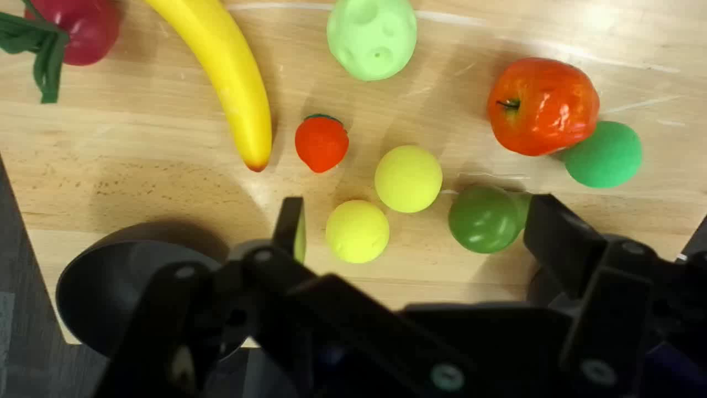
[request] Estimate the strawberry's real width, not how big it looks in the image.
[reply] roughly 1.8 in
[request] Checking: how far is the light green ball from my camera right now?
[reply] Depth: 11.0 in.
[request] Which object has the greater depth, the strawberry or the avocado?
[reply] That would be the avocado.
